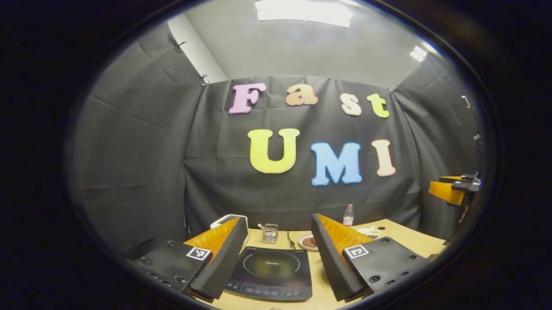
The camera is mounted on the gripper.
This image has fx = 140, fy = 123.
Could you estimate how far pixel (306, 218) is from the camera? 83.6 cm.
For this image, determine the depth of pixel (360, 185). 83.5 cm.
distance from camera to pixel (258, 105)? 102.2 cm.
Quick one: pixel (269, 66) or pixel (370, 222), which is farther out from the camera? Pixel (269, 66).
Quick one: pixel (202, 131) nearer the lens than pixel (299, 63)? Yes.
Now find how far pixel (269, 66) is from pixel (202, 131). 209.4 cm.
Please compute the straight-line distance between pixel (370, 222) and pixel (306, 218). 51.4 cm.
